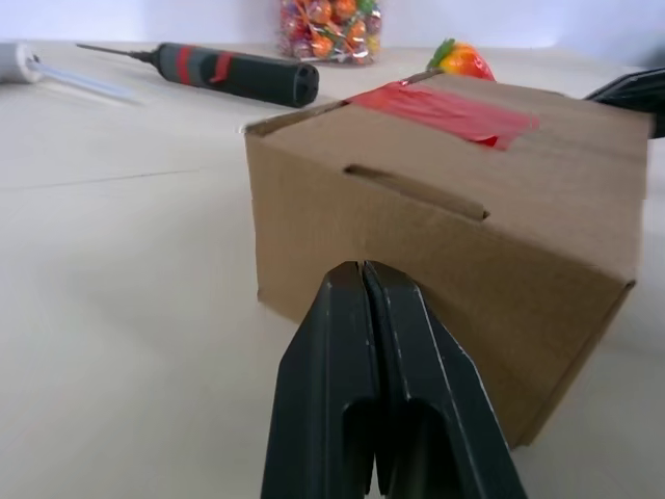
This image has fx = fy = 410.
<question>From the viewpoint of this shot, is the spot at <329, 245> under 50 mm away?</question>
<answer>no</answer>
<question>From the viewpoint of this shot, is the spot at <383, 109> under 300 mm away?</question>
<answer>yes</answer>
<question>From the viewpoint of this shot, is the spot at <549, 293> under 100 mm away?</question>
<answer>yes</answer>
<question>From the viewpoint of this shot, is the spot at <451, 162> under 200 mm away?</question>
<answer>yes</answer>
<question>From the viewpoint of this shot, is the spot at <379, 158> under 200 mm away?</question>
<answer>yes</answer>
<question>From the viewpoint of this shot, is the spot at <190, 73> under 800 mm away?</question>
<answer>yes</answer>
